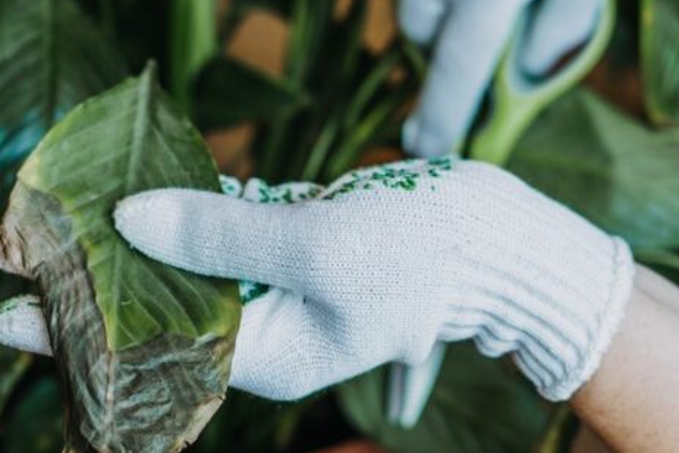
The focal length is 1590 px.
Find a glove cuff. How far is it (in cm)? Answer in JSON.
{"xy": [600, 333], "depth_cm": 61.8}
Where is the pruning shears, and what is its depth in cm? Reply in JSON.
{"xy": [497, 148], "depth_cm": 73.5}
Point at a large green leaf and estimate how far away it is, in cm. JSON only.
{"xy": [631, 176], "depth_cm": 77.2}
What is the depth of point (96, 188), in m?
0.588
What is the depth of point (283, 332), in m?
0.598
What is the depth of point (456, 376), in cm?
79.4
